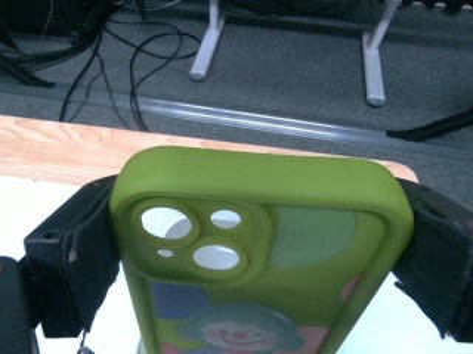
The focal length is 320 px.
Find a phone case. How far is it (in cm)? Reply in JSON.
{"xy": [263, 236], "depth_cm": 7.6}
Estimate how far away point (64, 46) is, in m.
1.486
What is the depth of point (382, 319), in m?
0.252
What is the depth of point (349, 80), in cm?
141.1
